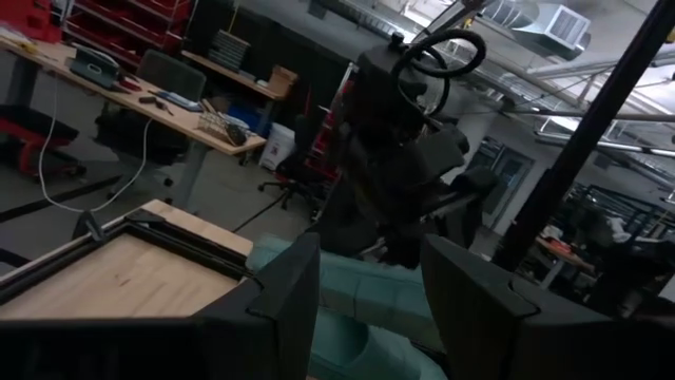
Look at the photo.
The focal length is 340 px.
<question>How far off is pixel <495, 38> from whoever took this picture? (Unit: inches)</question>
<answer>Close to 174.1 inches.</answer>
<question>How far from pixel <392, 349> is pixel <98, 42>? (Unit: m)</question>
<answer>It comes to 5.042 metres.</answer>
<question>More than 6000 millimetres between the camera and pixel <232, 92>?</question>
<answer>no</answer>
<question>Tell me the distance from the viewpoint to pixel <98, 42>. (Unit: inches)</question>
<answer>It's 157.2 inches away.</answer>
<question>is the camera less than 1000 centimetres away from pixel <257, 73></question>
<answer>yes</answer>
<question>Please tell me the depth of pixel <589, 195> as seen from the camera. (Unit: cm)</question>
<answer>Close to 470.7 centimetres.</answer>
